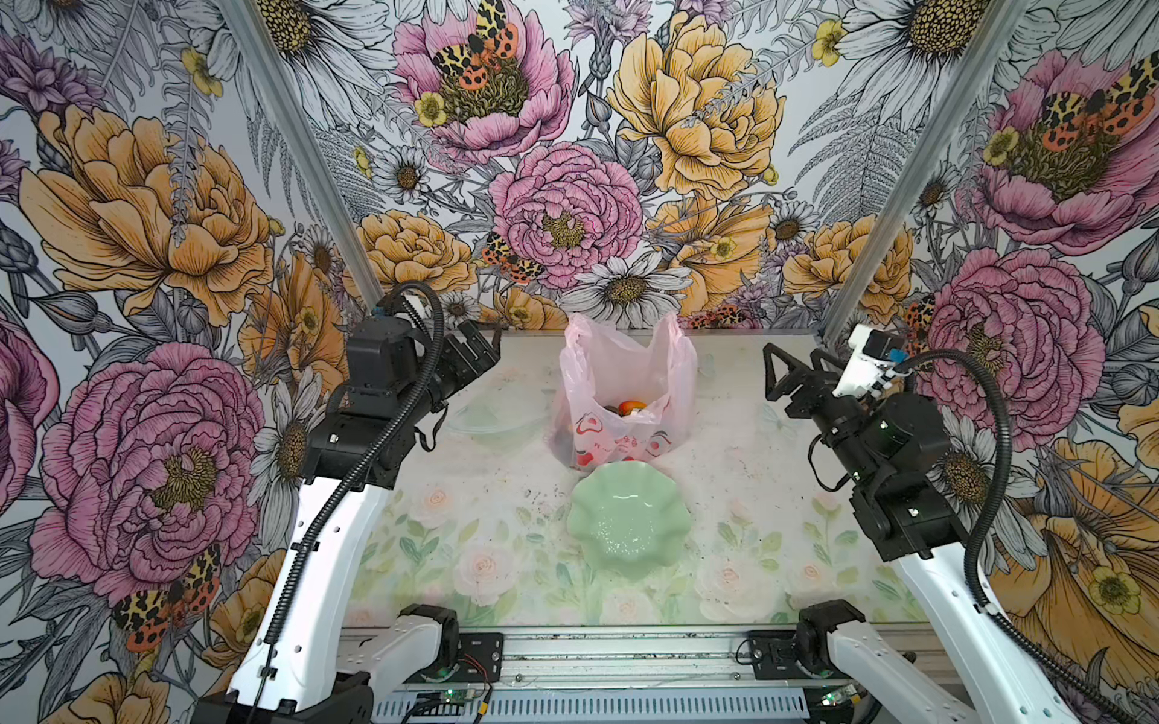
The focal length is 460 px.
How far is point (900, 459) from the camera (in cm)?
47.7
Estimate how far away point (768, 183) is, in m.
0.978
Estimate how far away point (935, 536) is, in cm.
46.9
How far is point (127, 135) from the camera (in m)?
0.562
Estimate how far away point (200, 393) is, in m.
0.663
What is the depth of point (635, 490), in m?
0.929
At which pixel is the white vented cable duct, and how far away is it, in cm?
(386, 704), 71.4 cm
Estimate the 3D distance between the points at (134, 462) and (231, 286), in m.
0.294
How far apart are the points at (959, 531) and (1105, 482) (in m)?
0.332
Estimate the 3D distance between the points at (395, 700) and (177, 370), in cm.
58.2
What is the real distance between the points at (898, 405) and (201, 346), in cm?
90.8
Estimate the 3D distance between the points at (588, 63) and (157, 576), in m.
1.012
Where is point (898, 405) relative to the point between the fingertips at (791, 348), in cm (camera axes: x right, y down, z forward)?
3.5, 7.0, -17.8
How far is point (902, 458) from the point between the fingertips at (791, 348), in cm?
22.5
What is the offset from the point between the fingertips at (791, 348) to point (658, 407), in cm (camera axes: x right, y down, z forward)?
-17.0, 9.6, 15.0
